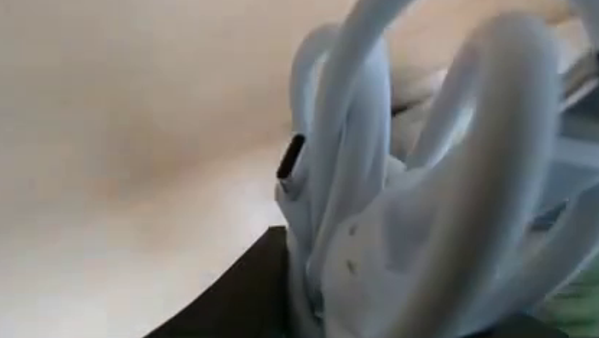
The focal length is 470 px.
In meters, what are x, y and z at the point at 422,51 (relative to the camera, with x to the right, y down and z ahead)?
(0.056, -0.054, 0.214)

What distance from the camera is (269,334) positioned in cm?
6.7

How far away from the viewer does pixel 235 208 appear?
7.01 inches

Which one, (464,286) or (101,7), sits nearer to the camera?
(464,286)

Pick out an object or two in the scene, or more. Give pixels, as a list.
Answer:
- coiled white USB-C cable (449,189)

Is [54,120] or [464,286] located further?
[54,120]

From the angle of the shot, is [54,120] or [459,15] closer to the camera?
[54,120]

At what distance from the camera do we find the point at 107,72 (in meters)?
0.12

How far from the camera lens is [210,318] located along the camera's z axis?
63mm

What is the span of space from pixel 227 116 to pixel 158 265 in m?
0.06

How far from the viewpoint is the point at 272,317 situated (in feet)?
0.23

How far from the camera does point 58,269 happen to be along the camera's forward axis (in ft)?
0.44

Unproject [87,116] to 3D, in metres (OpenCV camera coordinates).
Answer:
(-0.054, -0.013, 0.117)

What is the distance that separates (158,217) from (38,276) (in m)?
0.04

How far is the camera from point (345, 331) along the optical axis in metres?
0.07

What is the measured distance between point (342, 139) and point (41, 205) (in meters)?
0.09

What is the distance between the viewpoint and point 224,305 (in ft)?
0.22

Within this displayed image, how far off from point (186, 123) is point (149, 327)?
0.276ft
